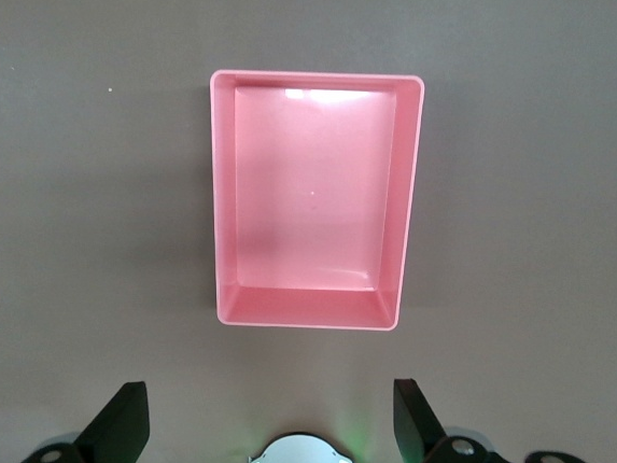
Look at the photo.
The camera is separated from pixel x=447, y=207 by 61.0 centimetres.
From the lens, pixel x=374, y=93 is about 56.1 centimetres away.
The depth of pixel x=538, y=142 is 58.2 centimetres.
